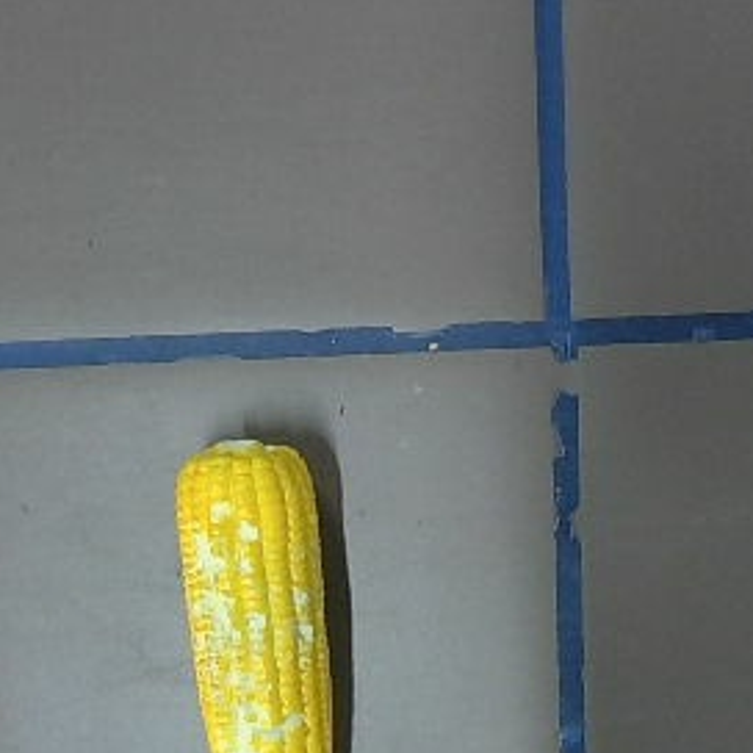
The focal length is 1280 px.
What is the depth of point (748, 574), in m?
0.49
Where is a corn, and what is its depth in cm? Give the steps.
Location: (247, 502)
Edge pixels: (198, 686), (327, 675)
Size in pixels = √((327 − 198)² + (686 − 675)²) = 129 px
Physical size ≈ 4.7 cm
Distance from the camera = focal length × physical size / size in pixels = 1280 × 4.7 / 129 = 46.6 cm
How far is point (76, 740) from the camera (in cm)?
51.1
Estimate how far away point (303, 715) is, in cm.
46.4
